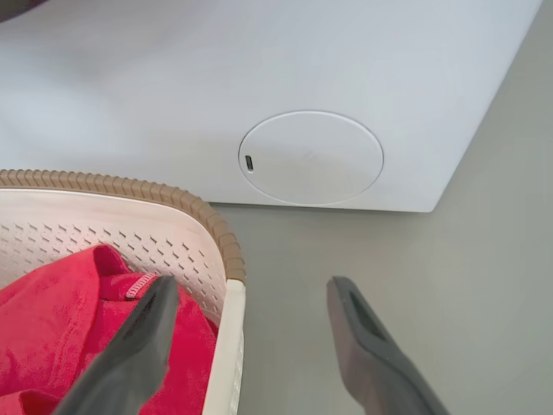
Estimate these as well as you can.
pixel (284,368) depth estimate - 30.2 cm
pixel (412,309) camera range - 32.4 cm
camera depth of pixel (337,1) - 18.7 cm
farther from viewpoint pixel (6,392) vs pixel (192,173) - pixel (192,173)
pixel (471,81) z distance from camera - 22.1 cm
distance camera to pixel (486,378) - 29.5 cm
